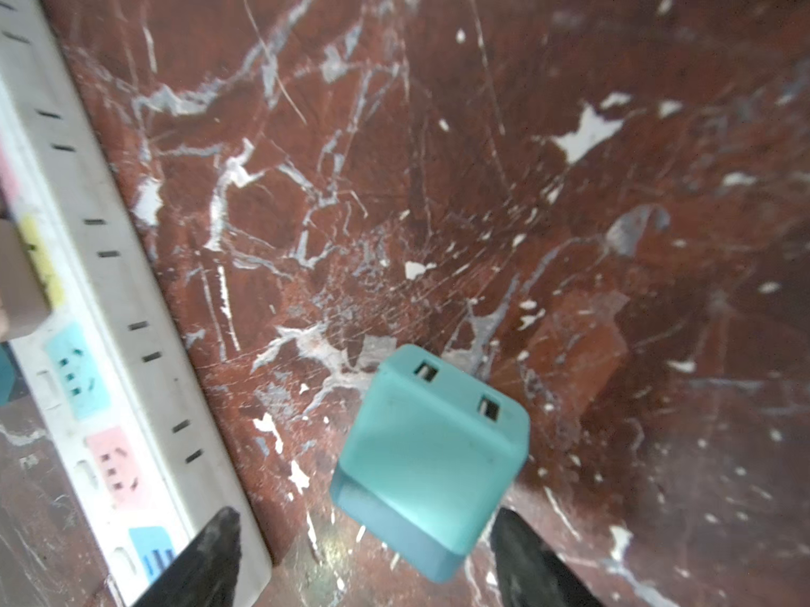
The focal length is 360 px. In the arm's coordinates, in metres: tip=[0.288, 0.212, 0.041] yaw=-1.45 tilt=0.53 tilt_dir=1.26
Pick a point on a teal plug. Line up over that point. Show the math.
Teal plug: at (433, 456)
Spot straight below the gripper: (368, 509)
Error right in the picture ~ 0.018 m
Error up in the picture ~ 0.020 m
Picture right, in the arm's axes = (cos(yaw), sin(yaw)) = (cos(-1.45), sin(-1.45)) = (0.121, -0.993)
Picture up, in the arm's axes = (-sin(yaw), cos(yaw)) = (0.993, 0.121)
Move = error right * picture right + error up * picture up = 0.018 * (0.121, -0.993) + 0.020 * (0.993, 0.121) = (0.022, -0.015) m
Target = tip + move = (0.288, 0.212) + (0.022, -0.015) = (0.310, 0.197) m
Length of the move = sqrt(0.022**2 + (-0.015)**2) = 0.027 m
Already lined up (within 0.02 m)? 0.027 >= 0.02, so no
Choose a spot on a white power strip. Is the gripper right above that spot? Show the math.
White power strip: at (107, 372)
Spot straight below the gripper: (368, 509)
Error right in the picture ~ -0.108 m
Error up in the picture ~ 0.020 m
Picture right, in the arm's axes = (cos(yaw), sin(yaw)) = (cos(-1.45), sin(-1.45)) = (0.121, -0.993)
Picture up, in the arm's axes = (-sin(yaw), cos(yaw)) = (0.993, 0.121)
Move = error right * picture right + error up * picture up = -0.108 * (0.121, -0.993) + 0.020 * (0.993, 0.121) = (0.007, 0.110) m
Target = tip + move = (0.288, 0.212) + (0.007, 0.110) = (0.295, 0.322) m
Length of the move = sqrt(0.007**2 + 0.110**2) = 0.110 m
Lined up (within 0.02 m)? 0.110 >= 0.02, so no
